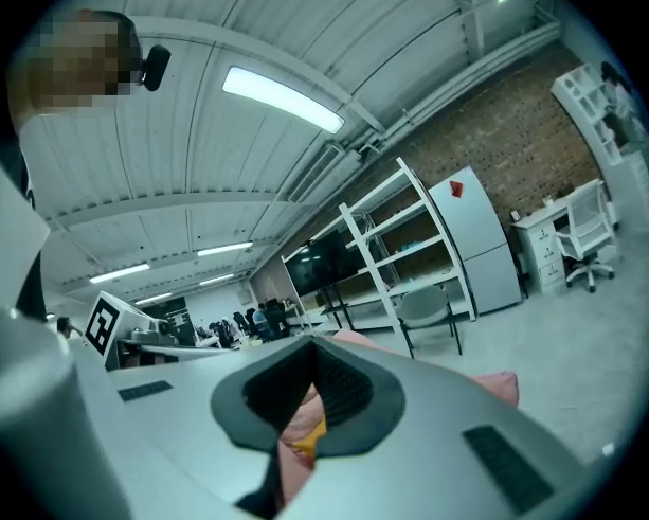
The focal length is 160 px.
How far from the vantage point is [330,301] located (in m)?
2.567

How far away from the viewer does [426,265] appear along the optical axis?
216.1cm

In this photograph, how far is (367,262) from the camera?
2.104 metres

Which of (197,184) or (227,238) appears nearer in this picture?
(197,184)

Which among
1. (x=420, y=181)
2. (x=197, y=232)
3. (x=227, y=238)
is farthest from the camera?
(x=227, y=238)

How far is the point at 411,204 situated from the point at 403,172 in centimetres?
69.8

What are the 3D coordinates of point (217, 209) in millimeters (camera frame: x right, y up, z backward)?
(-1741, 841, -2234)

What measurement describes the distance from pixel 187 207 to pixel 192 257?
1926 millimetres

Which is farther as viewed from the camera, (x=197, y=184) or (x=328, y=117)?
(x=197, y=184)

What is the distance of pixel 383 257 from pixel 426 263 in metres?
0.652

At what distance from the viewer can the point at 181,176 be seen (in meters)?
1.347

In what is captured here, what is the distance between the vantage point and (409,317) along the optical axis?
1.206 metres

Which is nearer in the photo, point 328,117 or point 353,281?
point 328,117

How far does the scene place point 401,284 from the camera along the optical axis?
84.09 inches

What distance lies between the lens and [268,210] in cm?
296.7

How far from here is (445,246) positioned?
1.931m

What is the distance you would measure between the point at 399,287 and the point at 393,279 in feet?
1.412

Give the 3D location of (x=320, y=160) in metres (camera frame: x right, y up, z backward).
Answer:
(-0.047, 1.400, -2.030)

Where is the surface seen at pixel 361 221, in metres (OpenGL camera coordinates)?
(0.631, 0.648, -2.645)

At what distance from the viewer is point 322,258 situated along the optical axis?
2443 mm

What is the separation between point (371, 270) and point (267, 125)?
84.82 inches

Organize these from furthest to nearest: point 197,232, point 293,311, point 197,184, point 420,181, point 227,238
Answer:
1. point 293,311
2. point 227,238
3. point 197,232
4. point 420,181
5. point 197,184

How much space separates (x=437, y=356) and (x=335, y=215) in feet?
8.939
